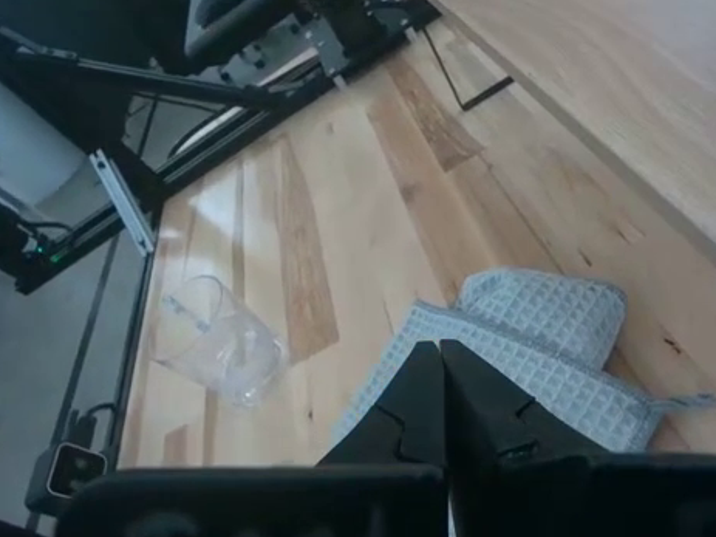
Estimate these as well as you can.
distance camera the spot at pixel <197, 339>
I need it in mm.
~398mm.
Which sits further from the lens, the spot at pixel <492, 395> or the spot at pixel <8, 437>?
The spot at pixel <8, 437>.
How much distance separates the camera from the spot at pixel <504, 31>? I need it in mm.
~244mm.
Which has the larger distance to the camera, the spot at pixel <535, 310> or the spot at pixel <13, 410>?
The spot at pixel <13, 410>.
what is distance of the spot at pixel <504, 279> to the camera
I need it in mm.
~290mm.
